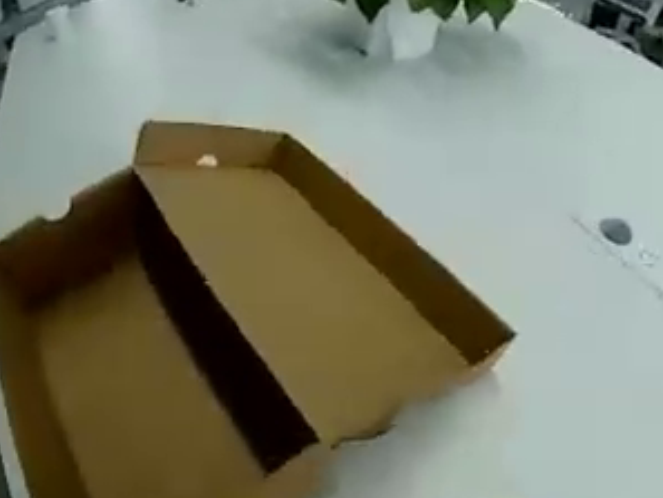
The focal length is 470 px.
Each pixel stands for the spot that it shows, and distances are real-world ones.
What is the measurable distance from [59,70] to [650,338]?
1.116 metres

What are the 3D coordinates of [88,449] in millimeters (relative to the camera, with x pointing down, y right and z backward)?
(140, -184, -291)

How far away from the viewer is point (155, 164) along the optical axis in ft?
1.284

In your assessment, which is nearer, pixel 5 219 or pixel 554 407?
pixel 554 407

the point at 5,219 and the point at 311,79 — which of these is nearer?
the point at 5,219

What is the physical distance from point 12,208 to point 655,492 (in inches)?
29.08

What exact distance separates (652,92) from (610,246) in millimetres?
483

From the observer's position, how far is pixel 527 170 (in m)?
0.490

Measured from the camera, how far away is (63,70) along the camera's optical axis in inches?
33.18

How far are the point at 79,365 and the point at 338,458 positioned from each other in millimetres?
227

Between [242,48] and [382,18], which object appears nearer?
[382,18]

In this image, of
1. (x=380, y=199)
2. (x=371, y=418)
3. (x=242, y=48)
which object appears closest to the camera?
(x=371, y=418)

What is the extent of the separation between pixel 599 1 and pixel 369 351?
3429mm

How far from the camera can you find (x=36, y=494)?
19.2 centimetres

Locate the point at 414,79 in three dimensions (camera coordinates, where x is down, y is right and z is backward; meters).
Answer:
(-0.251, 0.114, -0.650)

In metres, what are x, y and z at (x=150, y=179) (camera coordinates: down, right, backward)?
(-0.059, -0.149, -0.365)

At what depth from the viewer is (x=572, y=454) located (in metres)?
0.270

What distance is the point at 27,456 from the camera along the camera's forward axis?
212 mm

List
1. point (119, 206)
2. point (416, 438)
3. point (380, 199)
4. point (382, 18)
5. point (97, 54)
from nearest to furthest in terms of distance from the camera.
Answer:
point (416, 438), point (119, 206), point (380, 199), point (382, 18), point (97, 54)

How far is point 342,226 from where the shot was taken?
0.404m

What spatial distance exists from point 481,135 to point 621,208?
0.190 meters

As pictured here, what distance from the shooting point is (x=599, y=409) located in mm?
291

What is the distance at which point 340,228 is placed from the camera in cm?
40.6
